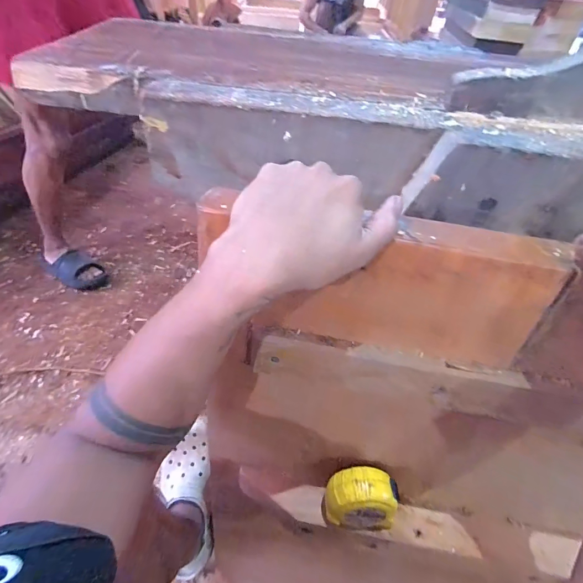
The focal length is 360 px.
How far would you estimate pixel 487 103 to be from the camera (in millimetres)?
386

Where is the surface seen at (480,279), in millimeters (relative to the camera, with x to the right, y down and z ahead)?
(135, -9, 253)

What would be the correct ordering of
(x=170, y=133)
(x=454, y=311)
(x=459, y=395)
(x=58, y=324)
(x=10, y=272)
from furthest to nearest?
(x=10, y=272) → (x=58, y=324) → (x=170, y=133) → (x=459, y=395) → (x=454, y=311)

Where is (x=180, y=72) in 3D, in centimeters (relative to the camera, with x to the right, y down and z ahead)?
(-13.4, -26.3, 42.7)

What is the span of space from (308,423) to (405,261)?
219 mm

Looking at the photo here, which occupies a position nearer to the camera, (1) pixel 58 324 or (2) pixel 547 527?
(2) pixel 547 527

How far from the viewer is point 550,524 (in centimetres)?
42.2

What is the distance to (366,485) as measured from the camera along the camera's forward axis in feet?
1.222

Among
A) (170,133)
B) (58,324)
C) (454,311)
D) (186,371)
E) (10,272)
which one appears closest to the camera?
(186,371)

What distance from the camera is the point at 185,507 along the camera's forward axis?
2.031 ft

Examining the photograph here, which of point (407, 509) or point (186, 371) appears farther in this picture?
point (407, 509)

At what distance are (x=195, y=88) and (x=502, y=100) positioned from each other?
33.7 cm

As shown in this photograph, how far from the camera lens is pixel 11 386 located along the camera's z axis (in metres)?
0.904

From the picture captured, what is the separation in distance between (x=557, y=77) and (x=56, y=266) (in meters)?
1.387

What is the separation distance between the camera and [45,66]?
0.420 metres

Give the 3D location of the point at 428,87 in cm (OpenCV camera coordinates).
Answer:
(17.2, -25.7, 44.7)

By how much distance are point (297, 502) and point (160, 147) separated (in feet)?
1.472

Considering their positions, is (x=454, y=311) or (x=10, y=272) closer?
(x=454, y=311)

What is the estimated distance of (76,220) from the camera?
150.5cm

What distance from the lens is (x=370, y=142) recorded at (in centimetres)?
38.4

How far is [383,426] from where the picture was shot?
369 millimetres

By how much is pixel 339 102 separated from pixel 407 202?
13.5 cm

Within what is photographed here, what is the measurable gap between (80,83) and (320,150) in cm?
29.8
